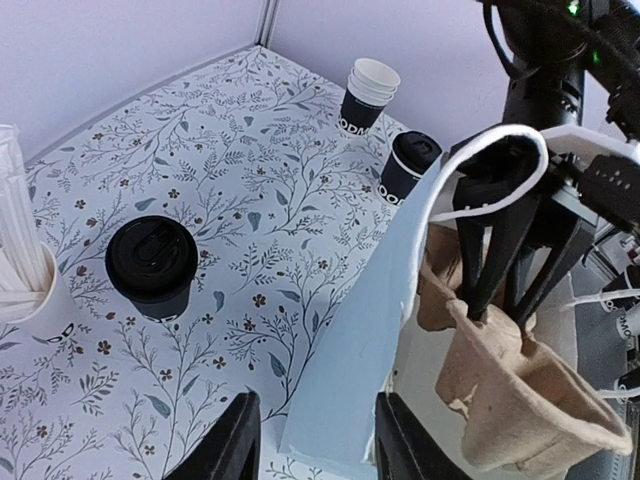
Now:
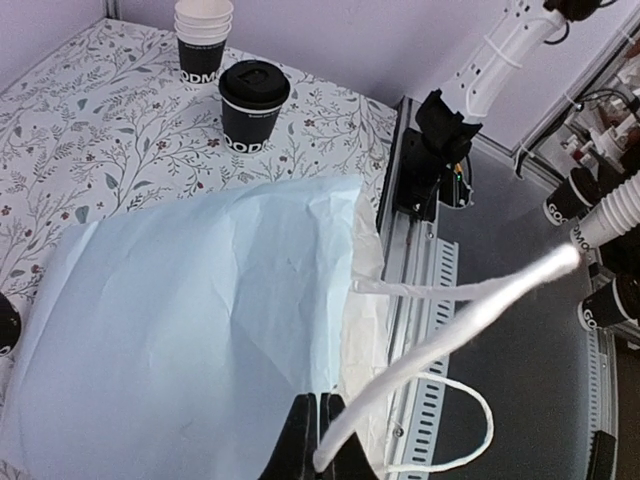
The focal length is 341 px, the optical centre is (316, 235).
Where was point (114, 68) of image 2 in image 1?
[275, 97]
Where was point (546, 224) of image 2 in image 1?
[600, 310]
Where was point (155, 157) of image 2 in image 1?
[319, 188]
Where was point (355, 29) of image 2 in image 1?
[479, 117]
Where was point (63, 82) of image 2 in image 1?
[227, 94]
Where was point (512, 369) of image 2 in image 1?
hidden
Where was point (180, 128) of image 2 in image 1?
[339, 169]
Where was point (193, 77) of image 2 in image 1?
[351, 127]
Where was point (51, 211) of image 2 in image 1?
[223, 208]
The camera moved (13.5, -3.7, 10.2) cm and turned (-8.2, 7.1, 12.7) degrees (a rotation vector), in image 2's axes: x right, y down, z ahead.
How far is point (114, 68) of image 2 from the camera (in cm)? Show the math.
In image 1: (275, 97)
Lens distortion: too large to triangulate
Depth ≈ 49.4 cm
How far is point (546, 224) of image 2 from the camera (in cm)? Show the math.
In image 1: (600, 310)
Lens distortion: too large to triangulate
Depth ≈ 59.3 cm
